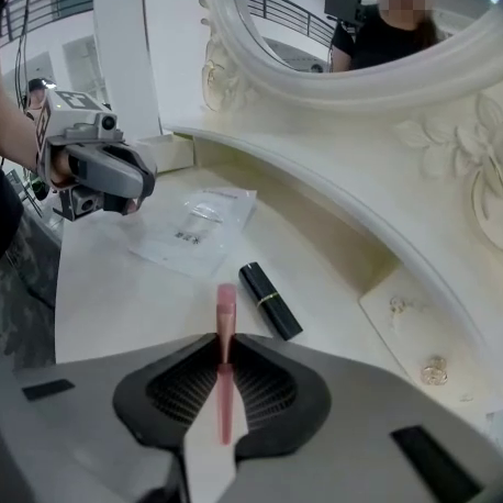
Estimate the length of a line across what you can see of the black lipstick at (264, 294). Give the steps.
True size ≈ 7.4 cm
Opposite edges: (245, 265), (293, 337)
Size in pixels = √((293 − 245)² + (337 − 265)²) = 87 px
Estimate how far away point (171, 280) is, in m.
0.167
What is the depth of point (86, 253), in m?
0.194
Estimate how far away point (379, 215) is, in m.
0.094
